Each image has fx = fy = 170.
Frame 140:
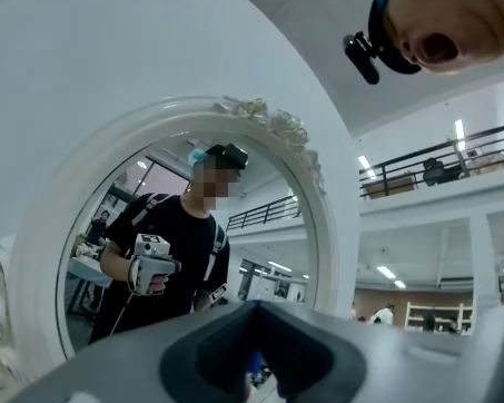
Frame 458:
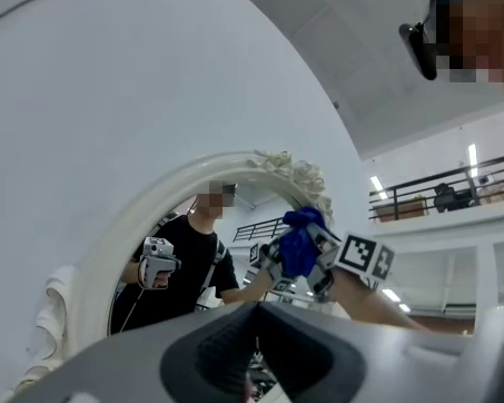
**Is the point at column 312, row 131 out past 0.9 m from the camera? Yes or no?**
No.

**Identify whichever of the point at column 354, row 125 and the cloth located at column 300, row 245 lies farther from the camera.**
point at column 354, row 125

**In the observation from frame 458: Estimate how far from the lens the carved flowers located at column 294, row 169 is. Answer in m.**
0.372

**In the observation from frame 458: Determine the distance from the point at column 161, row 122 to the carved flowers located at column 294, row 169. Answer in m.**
0.285

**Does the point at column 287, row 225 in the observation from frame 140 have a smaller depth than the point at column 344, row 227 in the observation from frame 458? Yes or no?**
No.

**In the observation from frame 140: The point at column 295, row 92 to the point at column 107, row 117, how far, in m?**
0.548

